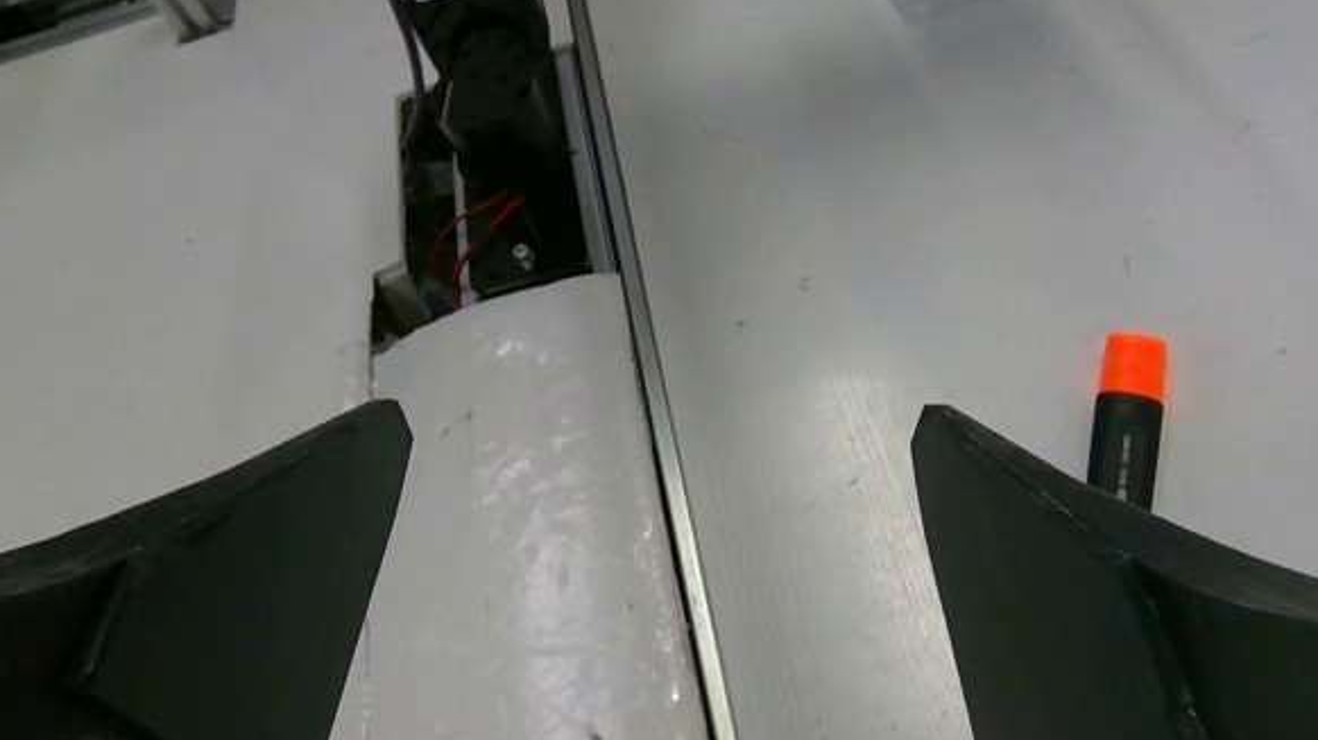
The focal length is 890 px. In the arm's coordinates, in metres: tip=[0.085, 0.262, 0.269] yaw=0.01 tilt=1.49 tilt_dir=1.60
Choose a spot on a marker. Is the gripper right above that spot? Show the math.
Marker: pixel (1135, 358)
Going straight down, the gripper lands at: (805, 722)
Offset right in the picture ~ 0.157 m
Offset up in the picture ~ 0.141 m
Picture right, in the arm's axes = (cos(yaw), sin(yaw)) = (cos(0.01), sin(0.01)) = (1.000, 0.010)
Picture up, in the arm's axes = (-sin(yaw), cos(yaw)) = (-0.010, 1.000)
Move = offset right * picture right + offset up * picture up = 0.157 * (1.000, 0.010) + 0.141 * (-0.010, 1.000) = (0.156, 0.143) m
New position = tip + move = (0.085, 0.262) + (0.156, 0.143) = (0.241, 0.405) m
Length of the move = sqrt(0.156**2 + 0.143**2) = 0.212 m
Lined up (within 0.02 m)? 0.212 >= 0.02, so no
